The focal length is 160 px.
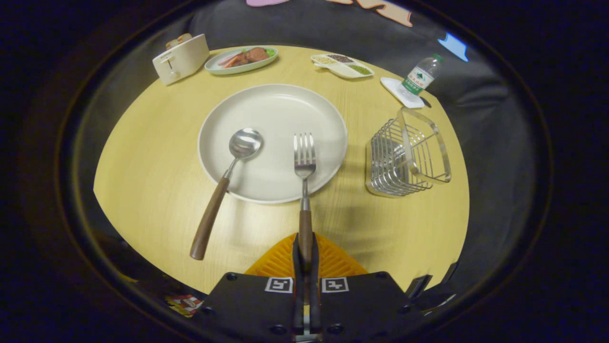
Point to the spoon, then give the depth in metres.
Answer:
(227,178), 0.156 metres

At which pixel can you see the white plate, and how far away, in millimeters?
(266, 107), 237 millimeters

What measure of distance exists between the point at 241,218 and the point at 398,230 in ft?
0.790

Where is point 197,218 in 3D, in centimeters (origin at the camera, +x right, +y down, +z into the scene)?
(-15.3, 6.4, 17.1)

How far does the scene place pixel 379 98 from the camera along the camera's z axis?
30.8cm

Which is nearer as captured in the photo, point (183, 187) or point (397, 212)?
point (183, 187)

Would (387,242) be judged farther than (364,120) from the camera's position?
No

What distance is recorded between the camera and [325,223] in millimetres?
199

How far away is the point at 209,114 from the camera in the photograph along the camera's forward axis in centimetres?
18.4

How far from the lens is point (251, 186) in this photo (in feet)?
0.625

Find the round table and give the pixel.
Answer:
(157, 157)

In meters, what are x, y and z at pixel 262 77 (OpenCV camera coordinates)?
(-0.101, -0.260, 0.273)

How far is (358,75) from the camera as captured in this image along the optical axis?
0.313m

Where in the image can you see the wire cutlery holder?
(404, 159)

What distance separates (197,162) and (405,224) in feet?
1.161

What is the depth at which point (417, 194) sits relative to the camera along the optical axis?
0.782 feet

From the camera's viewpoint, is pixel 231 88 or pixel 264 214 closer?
pixel 264 214

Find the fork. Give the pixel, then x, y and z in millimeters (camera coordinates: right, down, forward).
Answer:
(304, 164), at (-3, -18, 187)

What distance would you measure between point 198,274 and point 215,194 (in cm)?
16.0

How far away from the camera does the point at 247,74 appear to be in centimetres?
27.4

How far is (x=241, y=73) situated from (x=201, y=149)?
10.64 inches

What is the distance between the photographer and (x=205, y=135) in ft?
0.600
